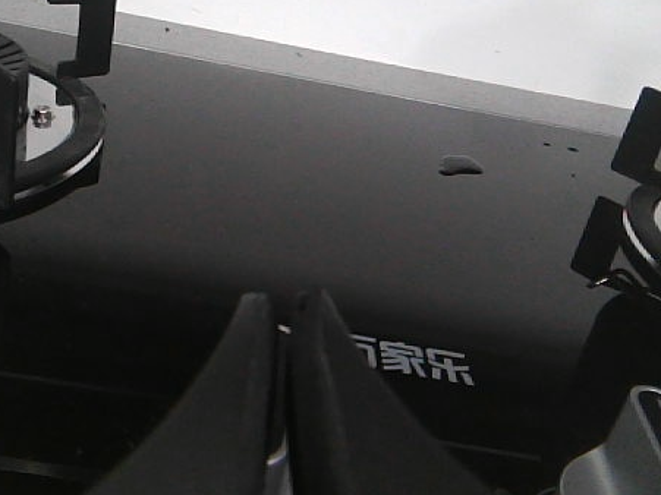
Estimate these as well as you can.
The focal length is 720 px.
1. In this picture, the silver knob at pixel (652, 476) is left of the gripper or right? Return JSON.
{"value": "right"}
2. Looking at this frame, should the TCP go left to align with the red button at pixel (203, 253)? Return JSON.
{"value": null}
